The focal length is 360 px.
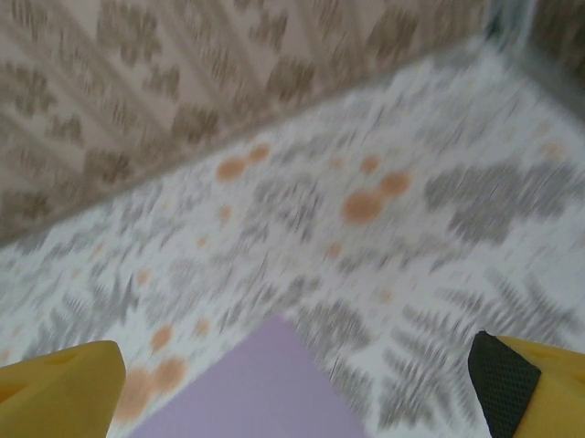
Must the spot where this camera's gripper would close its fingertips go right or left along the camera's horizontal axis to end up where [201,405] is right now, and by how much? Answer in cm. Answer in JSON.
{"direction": "left", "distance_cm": 8.1}

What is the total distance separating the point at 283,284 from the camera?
0.339m

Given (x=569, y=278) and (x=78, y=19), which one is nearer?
(x=569, y=278)

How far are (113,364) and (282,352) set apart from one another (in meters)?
0.232

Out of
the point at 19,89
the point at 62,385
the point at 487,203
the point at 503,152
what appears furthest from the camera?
the point at 19,89

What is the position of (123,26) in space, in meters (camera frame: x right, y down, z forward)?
(-0.182, -0.204, 0.374)

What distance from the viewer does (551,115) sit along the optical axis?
1.132 feet

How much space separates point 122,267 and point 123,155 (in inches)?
6.50

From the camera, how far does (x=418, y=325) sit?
281 mm

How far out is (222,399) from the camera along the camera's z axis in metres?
0.299

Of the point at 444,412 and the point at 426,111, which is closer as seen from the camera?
the point at 444,412

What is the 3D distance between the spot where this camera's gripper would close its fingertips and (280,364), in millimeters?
224

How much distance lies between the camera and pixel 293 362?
0.297m

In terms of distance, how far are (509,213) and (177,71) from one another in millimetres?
385

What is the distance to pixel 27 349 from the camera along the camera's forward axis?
397 millimetres

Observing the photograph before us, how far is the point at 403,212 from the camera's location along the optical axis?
0.340 m

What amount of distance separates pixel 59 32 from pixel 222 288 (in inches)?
12.38

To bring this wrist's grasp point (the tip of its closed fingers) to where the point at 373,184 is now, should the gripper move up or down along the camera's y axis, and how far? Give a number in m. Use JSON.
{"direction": "up", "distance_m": 0.071}

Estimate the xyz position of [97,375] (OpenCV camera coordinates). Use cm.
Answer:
(-4.5, 3.6, 8.1)

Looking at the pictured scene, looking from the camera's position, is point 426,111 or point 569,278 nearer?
point 569,278

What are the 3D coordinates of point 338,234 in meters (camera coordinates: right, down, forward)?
(0.042, 0.016, 0.349)

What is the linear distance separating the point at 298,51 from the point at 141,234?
0.297m

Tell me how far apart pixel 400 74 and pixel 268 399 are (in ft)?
1.298

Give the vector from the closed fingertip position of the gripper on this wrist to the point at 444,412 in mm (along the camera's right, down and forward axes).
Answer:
(102, 99, 152)

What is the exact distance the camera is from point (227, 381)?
1.003 feet

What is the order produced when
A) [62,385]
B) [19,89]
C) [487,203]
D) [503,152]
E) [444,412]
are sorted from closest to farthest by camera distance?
[62,385] → [444,412] → [487,203] → [503,152] → [19,89]

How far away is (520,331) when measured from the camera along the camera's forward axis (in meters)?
0.256
